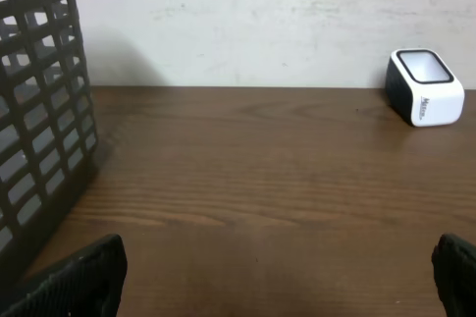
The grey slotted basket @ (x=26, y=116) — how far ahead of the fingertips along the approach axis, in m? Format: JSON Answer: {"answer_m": 0.172}
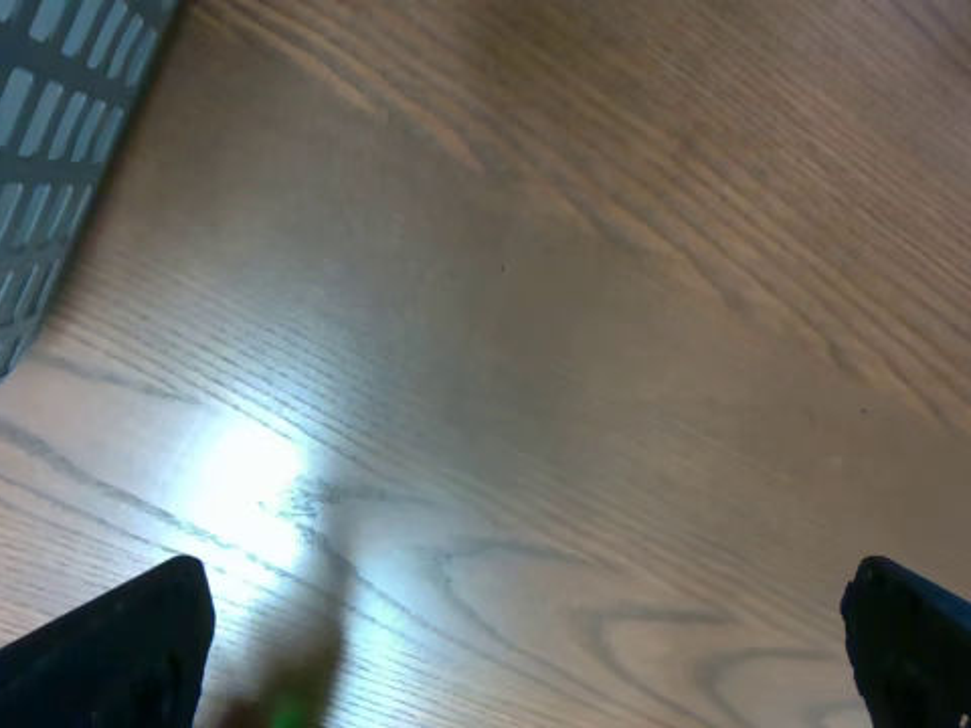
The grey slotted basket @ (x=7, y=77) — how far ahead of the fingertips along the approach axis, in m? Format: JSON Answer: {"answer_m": 0.137}
